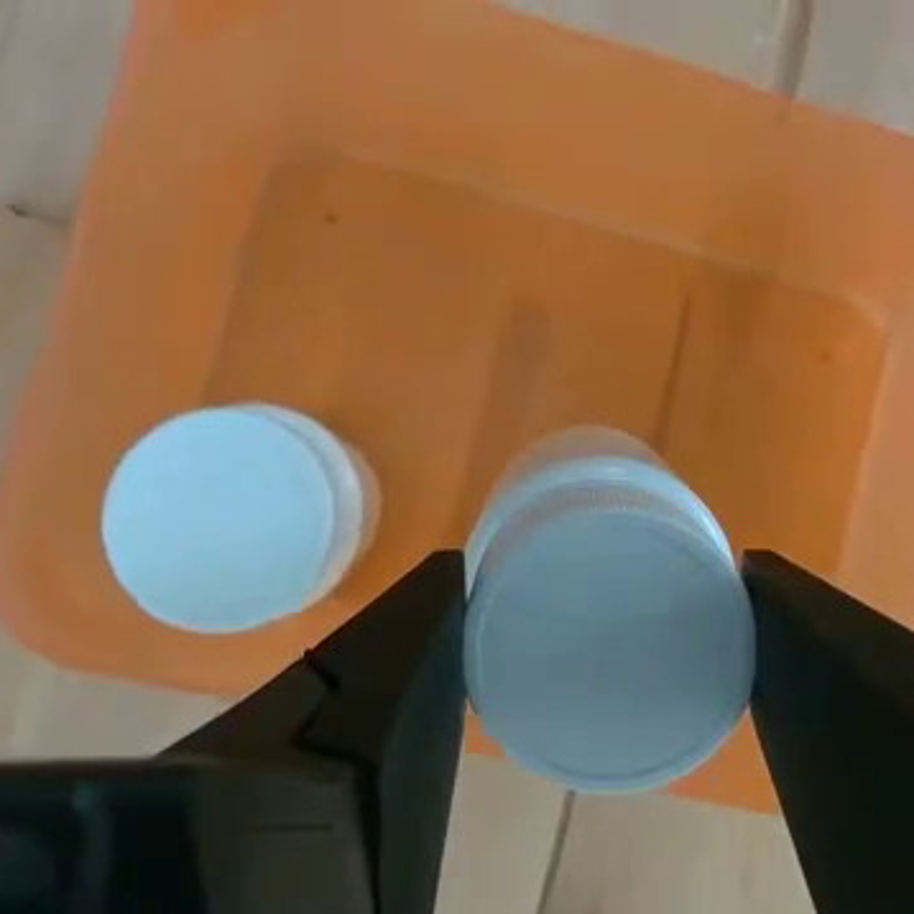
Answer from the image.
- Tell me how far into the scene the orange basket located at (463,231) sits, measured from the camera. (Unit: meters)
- Depth: 0.209 m.
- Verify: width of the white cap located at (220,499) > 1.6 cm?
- Yes.
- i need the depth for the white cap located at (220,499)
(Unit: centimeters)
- 13.0 cm or so.
